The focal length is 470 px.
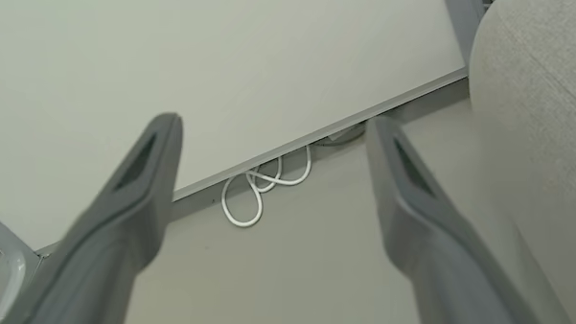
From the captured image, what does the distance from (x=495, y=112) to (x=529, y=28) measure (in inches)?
3.08

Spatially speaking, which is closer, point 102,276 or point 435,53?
point 102,276

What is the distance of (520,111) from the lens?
0.362 m

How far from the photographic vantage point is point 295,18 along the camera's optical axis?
0.713 meters

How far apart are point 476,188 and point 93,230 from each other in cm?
71.6

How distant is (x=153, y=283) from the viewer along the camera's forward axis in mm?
873

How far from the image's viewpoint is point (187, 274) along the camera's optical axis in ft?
2.797

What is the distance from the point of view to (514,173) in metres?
0.411

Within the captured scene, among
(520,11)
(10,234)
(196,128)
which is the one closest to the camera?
(520,11)

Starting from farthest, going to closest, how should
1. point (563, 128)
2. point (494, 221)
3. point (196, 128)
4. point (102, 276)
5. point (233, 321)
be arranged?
point (196, 128) → point (233, 321) → point (494, 221) → point (563, 128) → point (102, 276)

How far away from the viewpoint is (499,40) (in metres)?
0.406

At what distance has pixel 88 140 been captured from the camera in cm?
82.0

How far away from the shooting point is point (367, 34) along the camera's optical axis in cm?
74.1

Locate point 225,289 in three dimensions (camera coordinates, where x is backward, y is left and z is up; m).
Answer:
(-0.792, 0.104, -0.206)

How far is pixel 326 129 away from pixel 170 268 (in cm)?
38.3

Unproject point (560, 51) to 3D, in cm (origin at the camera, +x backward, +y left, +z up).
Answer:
(-33.3, -19.6, 8.0)

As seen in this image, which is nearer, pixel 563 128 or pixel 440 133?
pixel 563 128

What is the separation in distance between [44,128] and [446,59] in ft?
2.299

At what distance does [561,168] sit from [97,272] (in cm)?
32.2

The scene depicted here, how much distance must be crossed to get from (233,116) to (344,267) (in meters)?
0.311

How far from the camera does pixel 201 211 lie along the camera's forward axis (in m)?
0.963

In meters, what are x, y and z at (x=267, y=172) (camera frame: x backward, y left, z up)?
(-0.960, 0.044, -0.019)

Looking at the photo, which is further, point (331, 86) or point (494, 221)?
point (331, 86)
